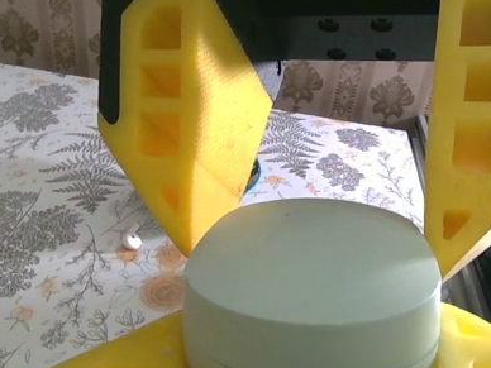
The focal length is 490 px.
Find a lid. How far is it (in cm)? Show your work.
Location: (310, 290)
Edge pixels: (186, 287), (440, 296)
Size in pixels = √((440 - 186)² + (296 - 287)²) = 254 px
True size ≈ 3.6 cm
Distance = focal length · true size / size in pixels = 490 · 3.6 / 254 = 6.9 cm
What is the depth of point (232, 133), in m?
0.127
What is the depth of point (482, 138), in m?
0.096
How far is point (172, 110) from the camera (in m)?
0.109
